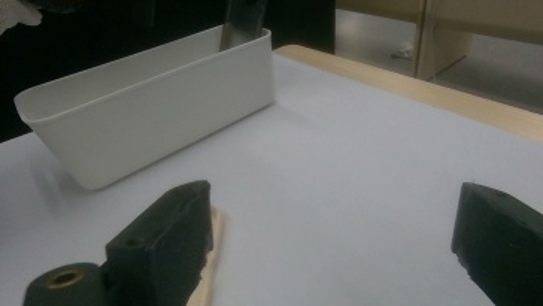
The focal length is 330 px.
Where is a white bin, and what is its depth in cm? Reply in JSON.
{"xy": [121, 112], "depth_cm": 32.1}
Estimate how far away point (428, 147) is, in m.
0.354
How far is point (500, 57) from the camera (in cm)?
204.5
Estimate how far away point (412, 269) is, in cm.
24.5
